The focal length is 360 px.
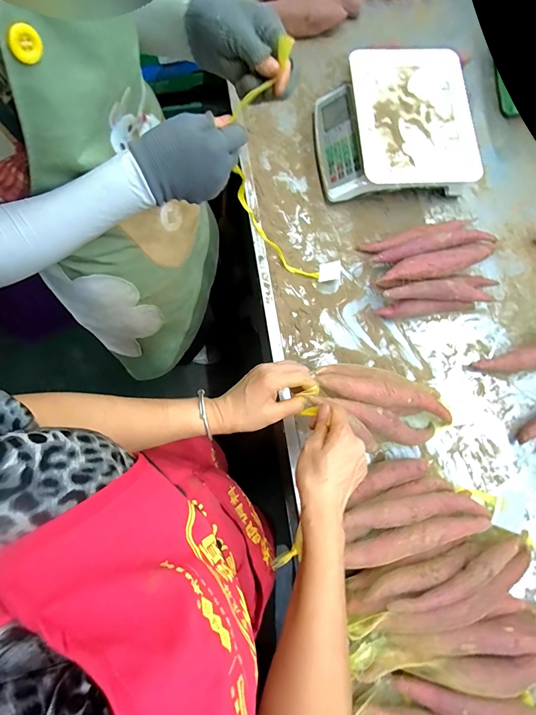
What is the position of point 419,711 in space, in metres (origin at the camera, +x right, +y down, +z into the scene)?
(0.211, 0.494, 0.496)

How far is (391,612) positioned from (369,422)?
0.246m

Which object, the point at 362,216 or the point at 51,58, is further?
the point at 362,216

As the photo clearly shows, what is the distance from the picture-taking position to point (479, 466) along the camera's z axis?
607 mm

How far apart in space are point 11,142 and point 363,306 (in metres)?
0.543

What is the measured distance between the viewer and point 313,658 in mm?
303

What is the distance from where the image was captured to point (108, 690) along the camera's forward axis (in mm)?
150

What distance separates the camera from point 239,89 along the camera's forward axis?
1.360 feet

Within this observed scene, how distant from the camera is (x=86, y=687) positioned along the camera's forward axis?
173mm

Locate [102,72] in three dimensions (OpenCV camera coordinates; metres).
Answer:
(-0.151, -0.260, 0.325)

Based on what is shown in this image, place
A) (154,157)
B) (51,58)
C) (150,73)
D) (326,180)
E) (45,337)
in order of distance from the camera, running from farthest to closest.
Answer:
(45,337)
(150,73)
(326,180)
(154,157)
(51,58)

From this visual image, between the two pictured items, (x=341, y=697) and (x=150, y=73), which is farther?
(x=150, y=73)

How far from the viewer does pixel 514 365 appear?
2.029 ft

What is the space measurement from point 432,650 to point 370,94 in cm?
90.8

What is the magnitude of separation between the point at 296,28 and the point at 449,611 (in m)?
1.122

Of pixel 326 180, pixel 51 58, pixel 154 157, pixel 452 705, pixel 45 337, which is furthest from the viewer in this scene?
pixel 45 337

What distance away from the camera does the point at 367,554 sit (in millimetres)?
489

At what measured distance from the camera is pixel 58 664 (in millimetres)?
174

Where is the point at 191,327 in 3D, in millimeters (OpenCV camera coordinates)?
(-168, -65, 785)

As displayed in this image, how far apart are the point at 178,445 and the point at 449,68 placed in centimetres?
85.7

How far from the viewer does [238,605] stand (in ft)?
0.985

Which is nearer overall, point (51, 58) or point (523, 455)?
point (51, 58)

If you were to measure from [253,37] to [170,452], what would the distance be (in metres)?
0.504
